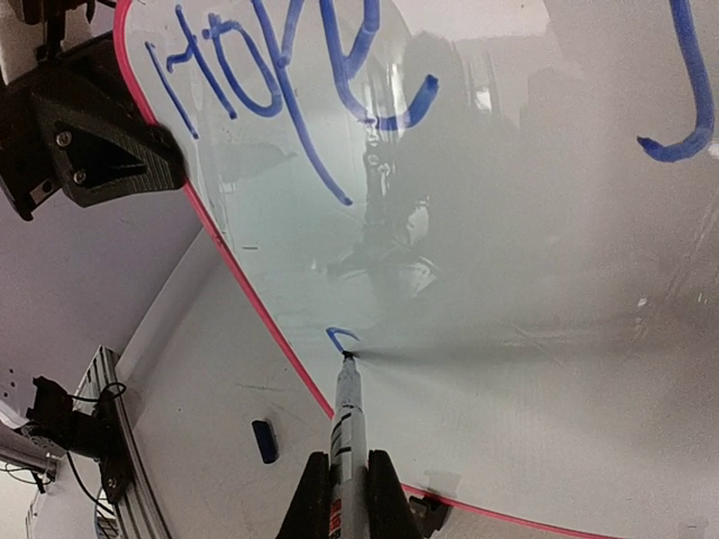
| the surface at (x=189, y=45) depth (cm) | 9.1 |
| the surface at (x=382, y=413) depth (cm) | 16.3 |
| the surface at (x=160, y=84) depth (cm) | 10.9 |
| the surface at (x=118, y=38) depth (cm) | 10.2 |
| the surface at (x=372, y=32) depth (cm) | 6.8 |
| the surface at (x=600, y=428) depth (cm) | 10.1 |
